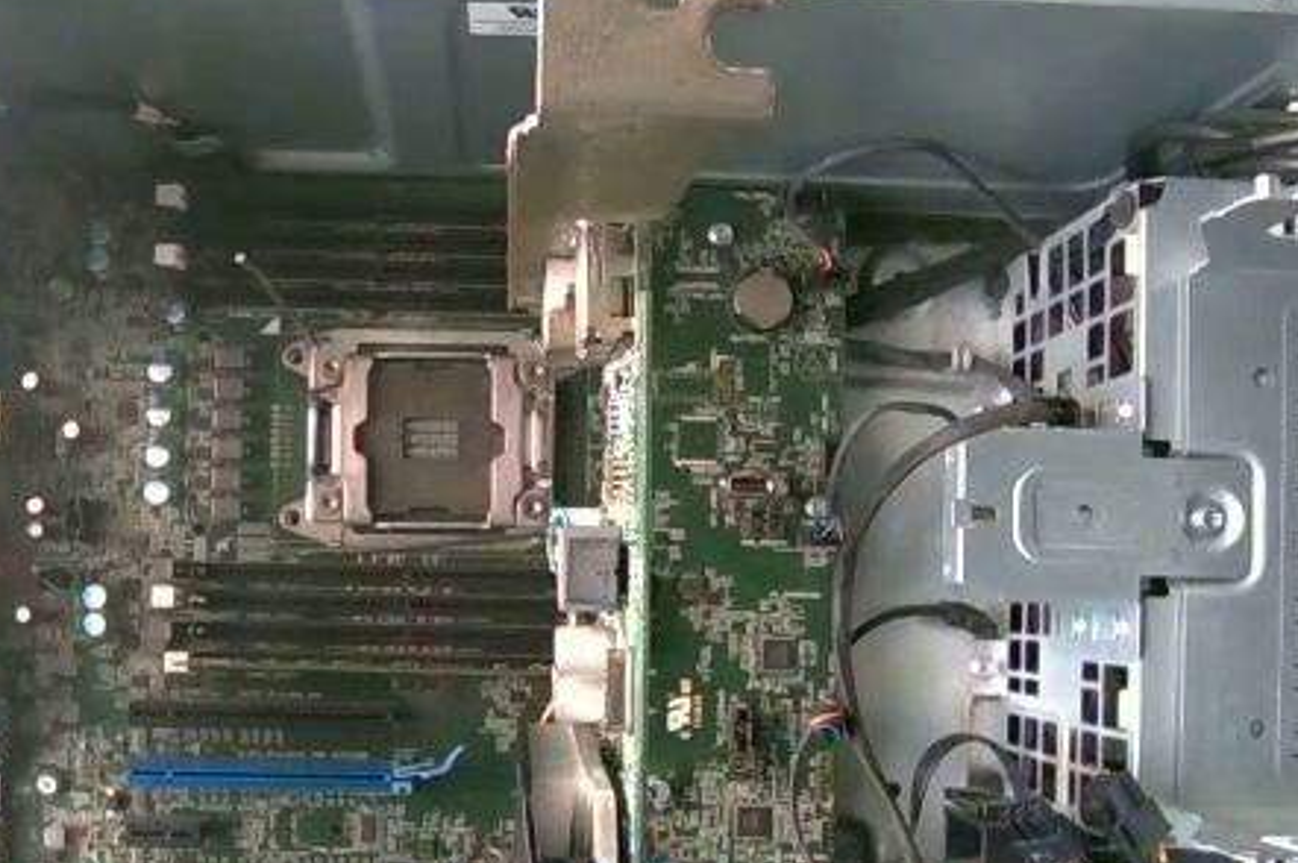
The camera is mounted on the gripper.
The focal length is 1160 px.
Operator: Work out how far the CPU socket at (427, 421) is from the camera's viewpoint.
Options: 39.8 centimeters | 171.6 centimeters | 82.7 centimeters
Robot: 39.8 centimeters
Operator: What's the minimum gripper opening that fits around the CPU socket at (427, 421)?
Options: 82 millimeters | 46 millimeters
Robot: 82 millimeters
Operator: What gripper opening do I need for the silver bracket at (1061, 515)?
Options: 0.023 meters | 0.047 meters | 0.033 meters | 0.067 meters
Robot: 0.047 meters
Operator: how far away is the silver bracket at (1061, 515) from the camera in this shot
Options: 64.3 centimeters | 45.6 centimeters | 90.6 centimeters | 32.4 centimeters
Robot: 32.4 centimeters
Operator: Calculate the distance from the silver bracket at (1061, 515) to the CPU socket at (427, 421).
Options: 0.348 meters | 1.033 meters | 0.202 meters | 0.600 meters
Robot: 0.202 meters
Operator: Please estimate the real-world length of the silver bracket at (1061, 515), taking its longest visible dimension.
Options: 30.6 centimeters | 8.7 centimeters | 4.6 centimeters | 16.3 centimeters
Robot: 8.7 centimeters
